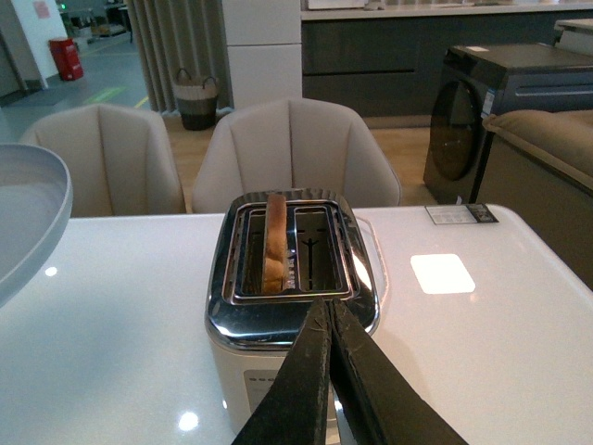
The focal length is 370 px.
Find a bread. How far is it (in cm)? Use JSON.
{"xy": [274, 268], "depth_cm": 34.0}
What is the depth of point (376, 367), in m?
0.073
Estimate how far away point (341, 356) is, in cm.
8.0
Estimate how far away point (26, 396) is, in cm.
45.2
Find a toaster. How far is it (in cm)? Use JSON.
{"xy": [252, 326], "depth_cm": 29.0}
